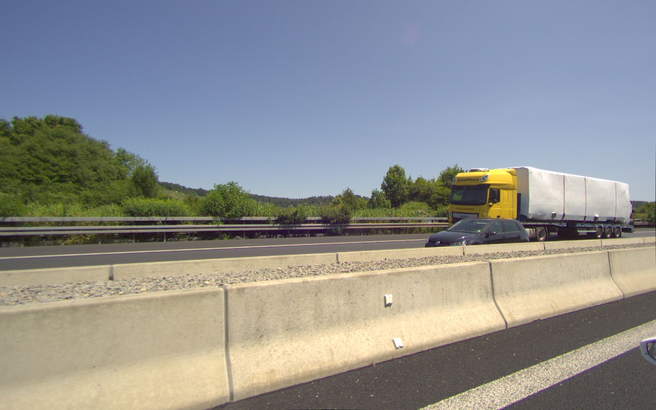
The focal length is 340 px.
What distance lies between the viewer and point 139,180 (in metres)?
39.6

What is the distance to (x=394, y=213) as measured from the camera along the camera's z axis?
24966 mm

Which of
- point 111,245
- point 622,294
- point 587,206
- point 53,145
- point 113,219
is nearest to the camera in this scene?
point 622,294

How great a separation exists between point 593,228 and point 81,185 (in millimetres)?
45128

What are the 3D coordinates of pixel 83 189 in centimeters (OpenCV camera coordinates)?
(-2509, -176, 3422)

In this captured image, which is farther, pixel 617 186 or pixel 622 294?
pixel 617 186

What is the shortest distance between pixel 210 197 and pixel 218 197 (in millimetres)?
867

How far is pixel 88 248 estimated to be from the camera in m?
12.2

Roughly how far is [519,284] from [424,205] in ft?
187

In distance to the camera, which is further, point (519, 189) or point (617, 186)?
point (617, 186)

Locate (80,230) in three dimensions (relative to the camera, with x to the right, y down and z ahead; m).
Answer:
(-10.94, 0.95, 14.70)

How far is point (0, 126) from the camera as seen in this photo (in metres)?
37.8

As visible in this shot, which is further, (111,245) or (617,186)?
(617,186)

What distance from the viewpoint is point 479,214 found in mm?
18737

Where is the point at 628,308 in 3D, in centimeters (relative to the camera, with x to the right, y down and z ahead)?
(464, 151, 523)

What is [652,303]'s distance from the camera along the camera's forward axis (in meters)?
5.47

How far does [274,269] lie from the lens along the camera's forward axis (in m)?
5.21

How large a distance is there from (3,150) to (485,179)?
42237 mm

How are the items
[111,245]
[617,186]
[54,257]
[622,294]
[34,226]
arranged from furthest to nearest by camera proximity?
[617,186]
[34,226]
[111,245]
[54,257]
[622,294]

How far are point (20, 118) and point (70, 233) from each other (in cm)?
3411

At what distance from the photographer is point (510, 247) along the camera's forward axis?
898cm

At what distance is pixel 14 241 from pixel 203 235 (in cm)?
801

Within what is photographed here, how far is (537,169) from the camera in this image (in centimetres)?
1951
